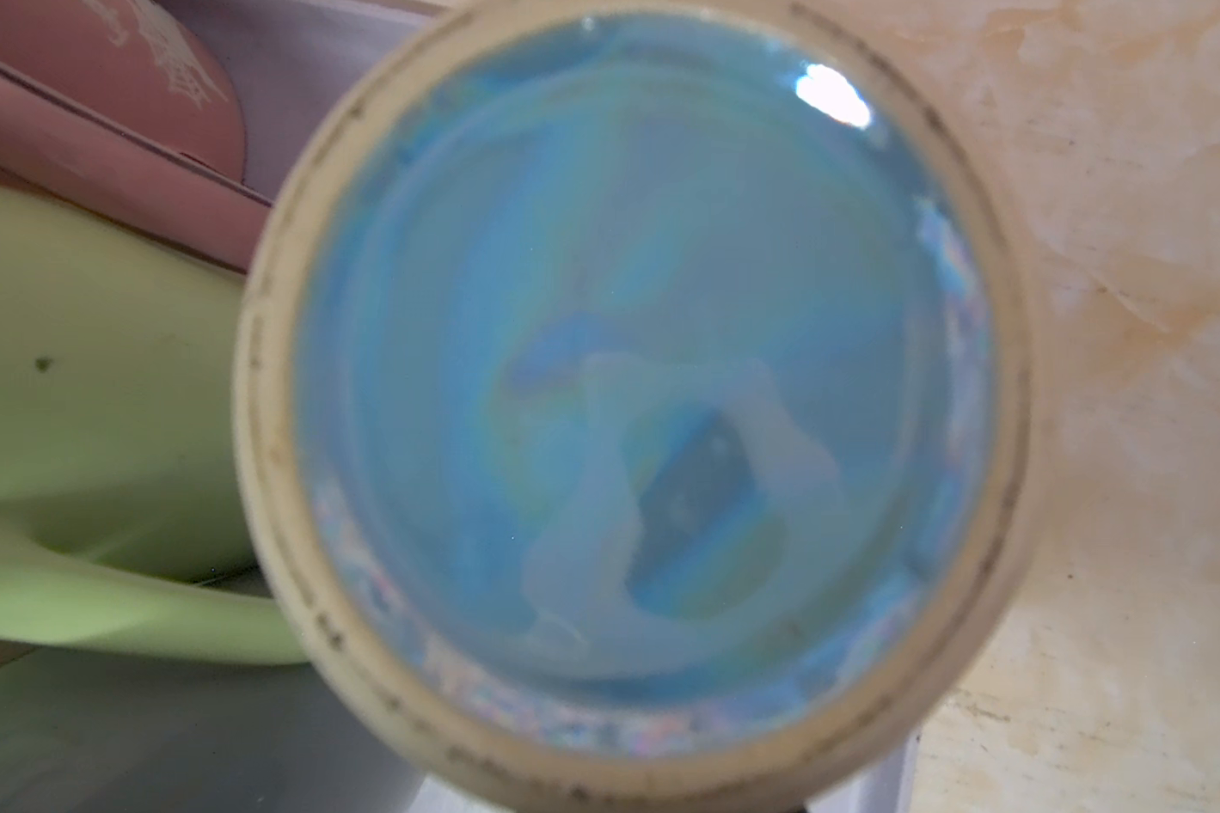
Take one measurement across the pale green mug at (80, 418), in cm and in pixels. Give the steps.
True size ≈ 7.0 cm
Edge pixels: (80, 210), (80, 646)
Size in pixels = 646 - 210 = 436 px
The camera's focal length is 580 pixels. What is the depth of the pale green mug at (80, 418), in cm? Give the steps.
Distance from the camera = focal length * true size / size in pixels = 580 * 7.0 / 436 = 9.3 cm
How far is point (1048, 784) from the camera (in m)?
0.16
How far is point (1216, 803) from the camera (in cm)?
16.3
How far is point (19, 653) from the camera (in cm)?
9.5
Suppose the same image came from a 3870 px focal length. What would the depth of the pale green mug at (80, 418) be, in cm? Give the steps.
Distance from the camera = focal length * true size / size in pixels = 3870 * 7.0 / 436 = 62.1 cm
